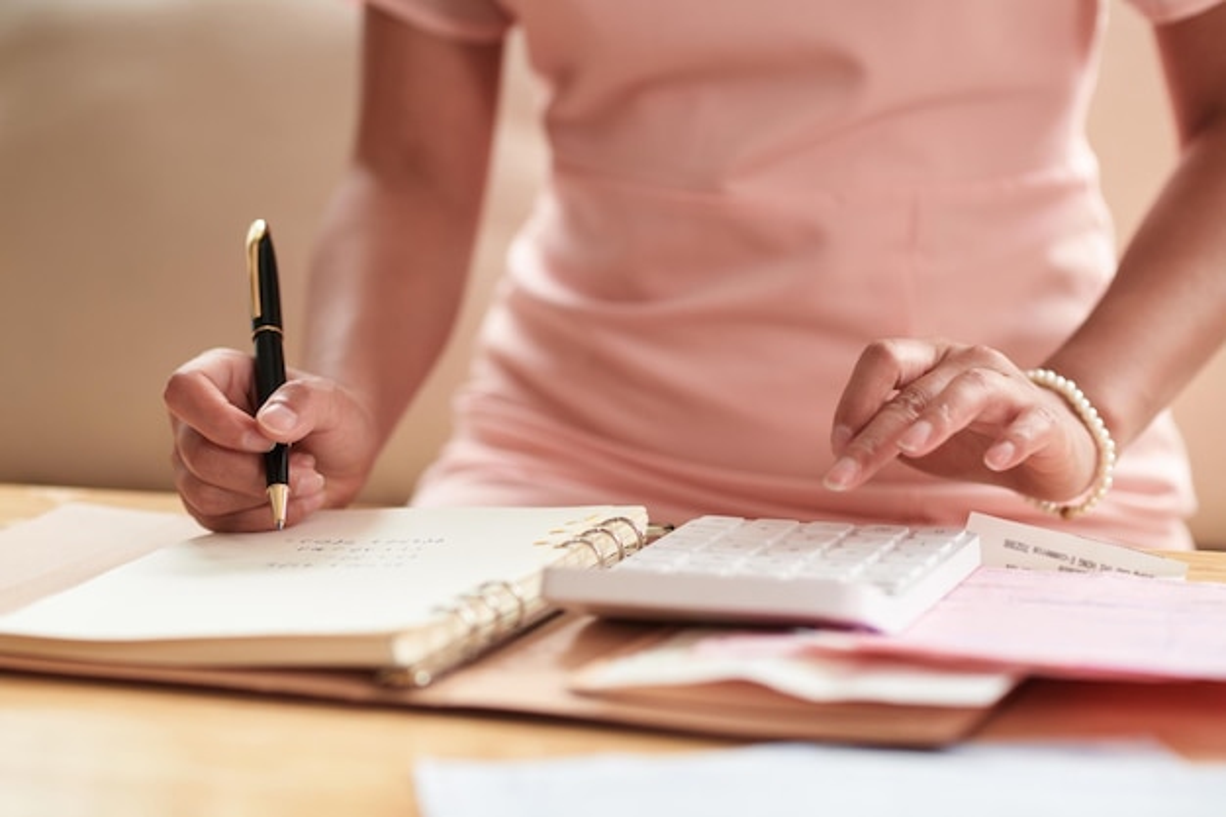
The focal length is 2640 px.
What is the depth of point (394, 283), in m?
1.429
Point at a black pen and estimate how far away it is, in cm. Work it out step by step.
Position in the image: (267, 349)
Endpoints: (259, 220), (279, 526)
Span in the image = sqrt((279 - 259)**2 + (526 - 220)**2) = 307 px
Physical span ~ 13.7 cm
Depth = focal length * physical span / span in the image = 2640 * 13.7 / 307 = 117.8 cm
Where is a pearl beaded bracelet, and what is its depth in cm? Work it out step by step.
Position in the image: (1093, 432)
Endpoints: (1068, 379), (1091, 508)
Span in the image = sqrt((1091 - 1068)**2 + (508 - 379)**2) = 131 px
Physical span ~ 5.9 cm
Depth = focal length * physical span / span in the image = 2640 * 5.9 / 131 = 118.9 cm
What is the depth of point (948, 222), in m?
1.318
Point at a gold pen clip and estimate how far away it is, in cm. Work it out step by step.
Position in the image: (255, 265)
Endpoints: (255, 220), (255, 320)
Span in the image = 320 - 220 = 100 px
Physical span ~ 4.6 cm
Depth = focal length * physical span / span in the image = 2640 * 4.6 / 100 = 121.4 cm
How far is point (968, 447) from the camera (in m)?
1.165
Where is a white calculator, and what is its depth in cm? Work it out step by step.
Position in the image: (774, 575)
Endpoints: (543, 582), (978, 563)
Span in the image = sqrt((978 - 543)**2 + (582 - 563)**2) = 435 px
Physical span ~ 15.9 cm
Depth = focal length * physical span / span in the image = 2640 * 15.9 / 435 = 96.5 cm
